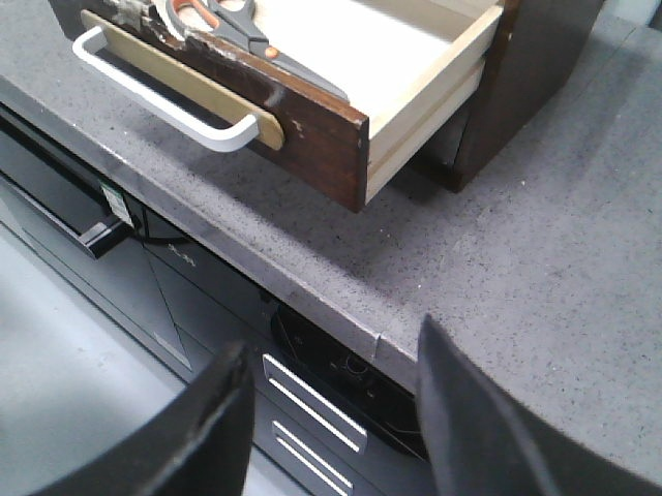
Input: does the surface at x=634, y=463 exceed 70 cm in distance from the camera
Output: nope
